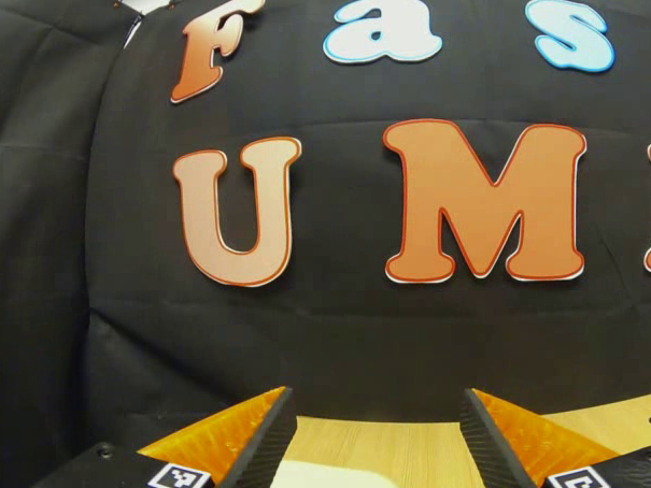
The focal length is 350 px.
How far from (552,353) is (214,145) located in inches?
35.32

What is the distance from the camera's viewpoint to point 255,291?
72.9 cm

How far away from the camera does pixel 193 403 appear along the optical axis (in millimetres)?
847

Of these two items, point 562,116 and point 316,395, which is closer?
point 562,116

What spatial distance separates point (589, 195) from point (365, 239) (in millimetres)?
462

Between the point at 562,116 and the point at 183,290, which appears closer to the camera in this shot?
the point at 562,116

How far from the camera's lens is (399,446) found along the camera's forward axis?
64.1cm

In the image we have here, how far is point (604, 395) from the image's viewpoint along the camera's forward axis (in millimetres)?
546

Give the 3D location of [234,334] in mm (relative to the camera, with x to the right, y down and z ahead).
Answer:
(-218, 236, 759)

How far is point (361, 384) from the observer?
2.295ft

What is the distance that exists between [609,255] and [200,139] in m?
0.934

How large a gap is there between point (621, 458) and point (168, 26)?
1.256m

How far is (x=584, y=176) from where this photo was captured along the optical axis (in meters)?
0.521

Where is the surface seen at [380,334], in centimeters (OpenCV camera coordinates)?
(10.9, 21.2, 67.6)

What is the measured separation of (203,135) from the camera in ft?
2.398

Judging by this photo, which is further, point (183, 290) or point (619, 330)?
point (183, 290)

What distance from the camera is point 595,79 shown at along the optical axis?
506mm

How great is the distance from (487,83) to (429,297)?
50.3 cm

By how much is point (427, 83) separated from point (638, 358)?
2.818 ft

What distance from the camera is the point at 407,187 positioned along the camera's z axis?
0.602m

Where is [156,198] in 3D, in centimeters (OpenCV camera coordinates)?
(-43.2, -13.1, 79.5)
